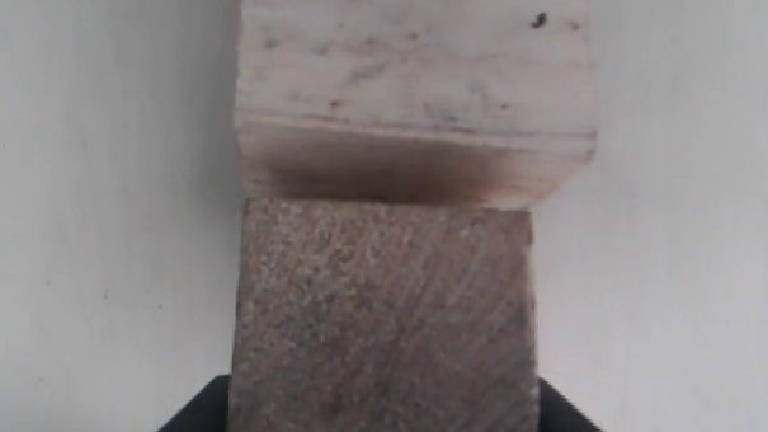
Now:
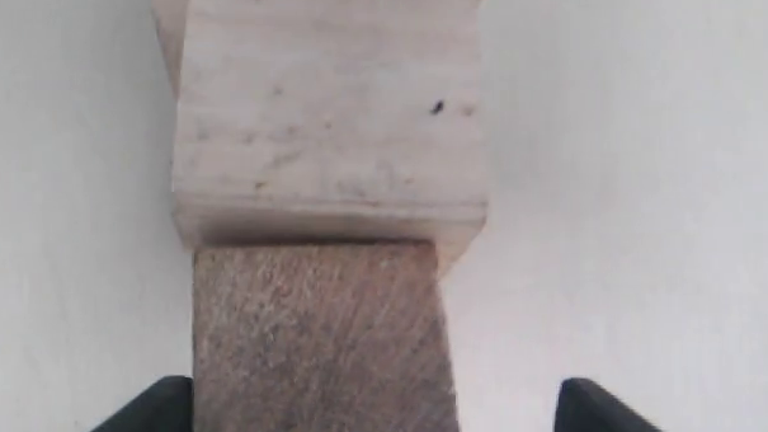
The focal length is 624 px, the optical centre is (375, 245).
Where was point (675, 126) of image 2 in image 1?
[759, 12]
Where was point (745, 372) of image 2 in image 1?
out of view
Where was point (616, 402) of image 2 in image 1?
on the gripper
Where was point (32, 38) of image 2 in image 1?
out of view
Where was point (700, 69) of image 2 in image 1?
out of view
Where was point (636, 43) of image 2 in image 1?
out of view
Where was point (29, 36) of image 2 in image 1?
out of view
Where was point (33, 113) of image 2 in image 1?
out of view
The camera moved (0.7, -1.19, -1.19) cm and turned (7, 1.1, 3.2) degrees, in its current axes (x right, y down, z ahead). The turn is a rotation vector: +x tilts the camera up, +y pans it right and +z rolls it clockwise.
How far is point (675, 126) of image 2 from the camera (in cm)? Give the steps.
Match in image 1: (759, 12)
Lens distortion: small
With the camera's turn undone = (759, 12) rotated by (-7, -1.1, -3.2) degrees = (718, 78)
Shift in y = 78 − 126 = -48 px
Pixels from centre = 78 − 245 = -167 px
Depth = (focal length × move down − pixels from centre × move ahead) ÷ shift = (624 × (-1.19) − (-167) × (-1.19)) ÷ (-48) = (-742.56 − 198.73) ÷ (-48) = -941.29 ÷ (-48) = 19.6 cm
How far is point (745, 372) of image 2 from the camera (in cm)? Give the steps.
Match in image 1: out of view, so can't triangulate
Depth by eye ≈ 17.5 cm
